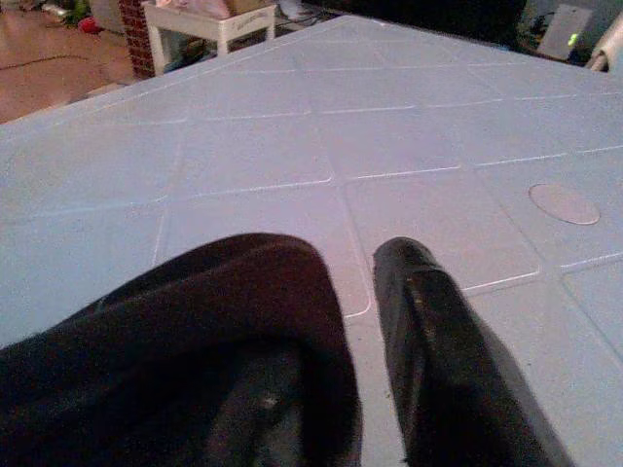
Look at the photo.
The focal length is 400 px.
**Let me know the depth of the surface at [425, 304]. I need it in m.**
0.068

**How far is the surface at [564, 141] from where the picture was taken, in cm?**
34.9

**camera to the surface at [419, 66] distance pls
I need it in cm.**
46.2

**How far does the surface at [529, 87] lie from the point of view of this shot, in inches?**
17.6

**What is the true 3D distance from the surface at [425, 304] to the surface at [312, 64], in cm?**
41.8

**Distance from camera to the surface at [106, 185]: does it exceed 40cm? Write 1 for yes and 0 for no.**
0

